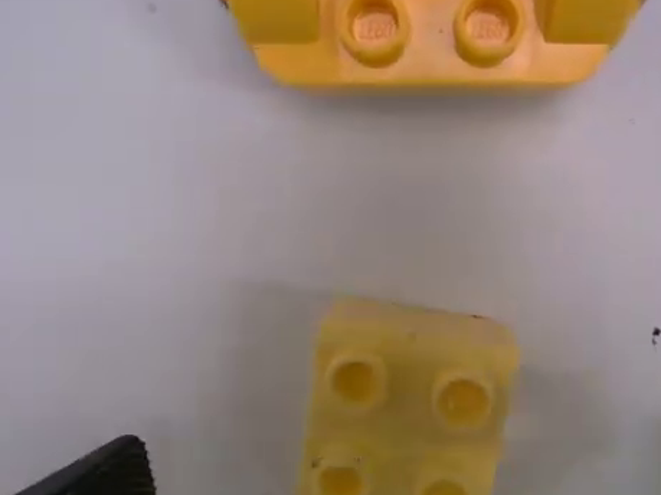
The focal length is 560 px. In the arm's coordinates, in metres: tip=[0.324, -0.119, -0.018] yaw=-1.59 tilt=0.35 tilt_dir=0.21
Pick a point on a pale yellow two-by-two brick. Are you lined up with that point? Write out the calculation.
Pale yellow two-by-two brick: at (402, 446)
Spot straight below the gripper: (416, 464)
Error right in the picture ≈ -0.002 m
Error up in the picture ≈ 0.005 m
Picture right, in the arm's axes = (cos(yaw), sin(yaw)) = (cos(-1.59), sin(-1.59)) = (-0.019, -1.000)
Picture up, in the arm's axes = (-sin(yaw), cos(yaw)) = (1.000, -0.019)
Move = error right × picture right + error up × picture up = -0.002 × (-0.019, -1.000) + 0.005 × (1.000, -0.019) = (0.005, 0.002) m
Target = tip + move = (0.324, -0.119) + (0.005, 0.002) = (0.329, -0.117) m
Distance to move = √(0.005² + 0.002²) = 0.005 m
Lined up (within 0.02 m)? 0.005 < 0.02, so yes
